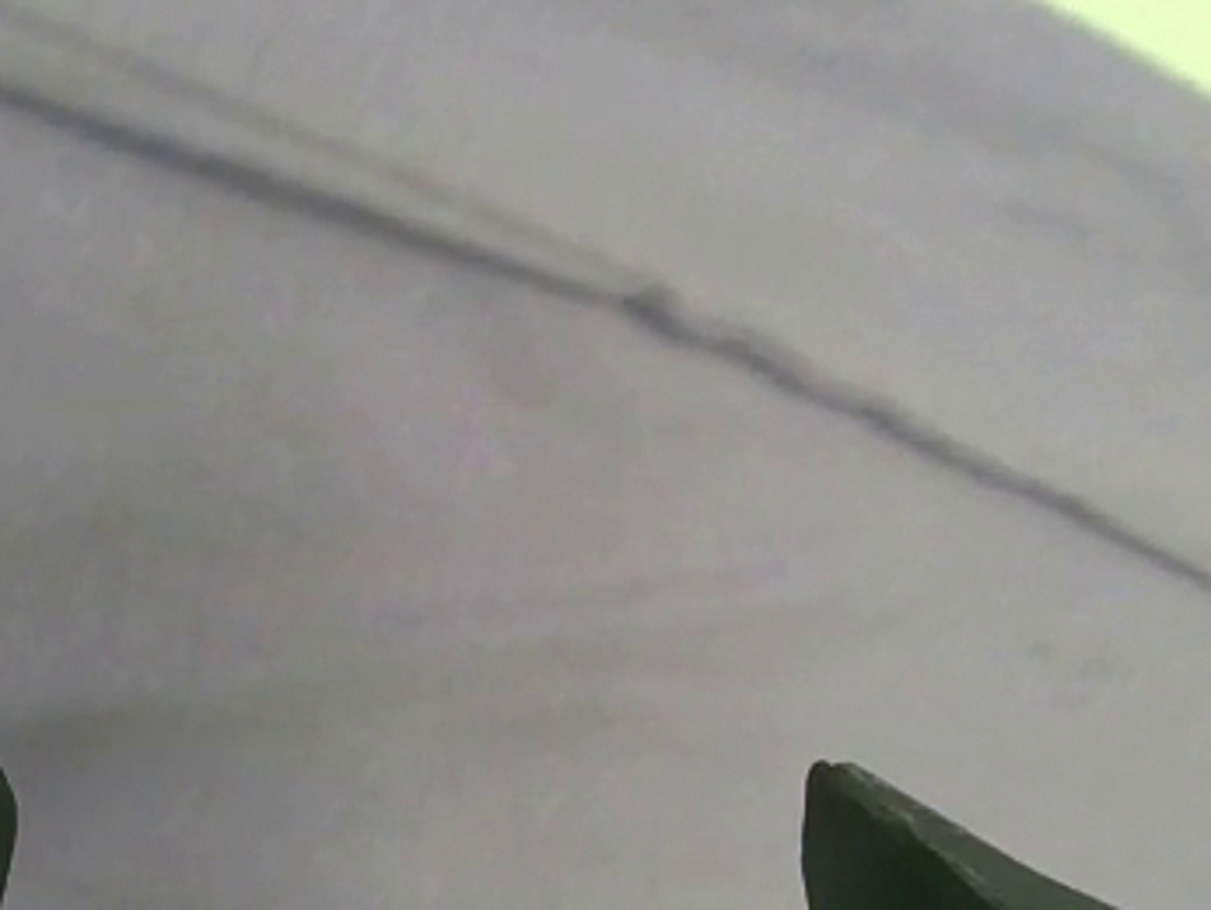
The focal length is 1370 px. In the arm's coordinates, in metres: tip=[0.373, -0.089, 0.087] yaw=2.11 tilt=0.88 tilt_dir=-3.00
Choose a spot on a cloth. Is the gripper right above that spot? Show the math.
Cloth: at (271, 281)
Where the gripper would land: (212, 693)
Gap right in the image ≈ 0.010 m
Gap up in the image ≈ 0.066 m
Image right, in the arm's axes = (cos(yaw), sin(yaw)) = (cos(2.11), sin(2.11)) = (-0.513, 0.858)
Image up, in the arm's axes = (-sin(yaw), cos(yaw)) = (-0.858, -0.513)
Move = gap right * image right + gap up * image up = 0.010 * (-0.513, 0.858) + 0.066 * (-0.858, -0.513) = (-0.062, -0.025) m
Target = tip + move = (0.373, -0.089) + (-0.062, -0.025) = (0.311, -0.114) m
Length of the move = sqrt((-0.062)^2 + (-0.025)^2) = 0.067 m
Lined up (within 0.02 m)? 0.067 >= 0.02, so no
